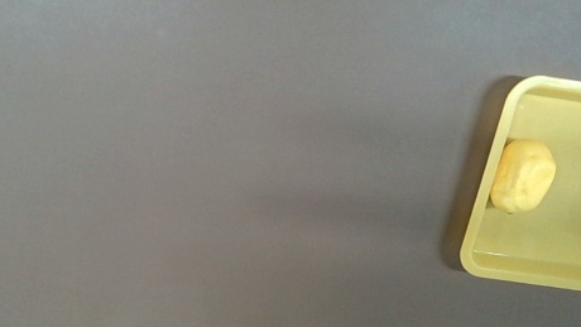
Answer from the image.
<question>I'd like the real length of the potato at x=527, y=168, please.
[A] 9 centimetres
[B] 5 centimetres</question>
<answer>[A] 9 centimetres</answer>
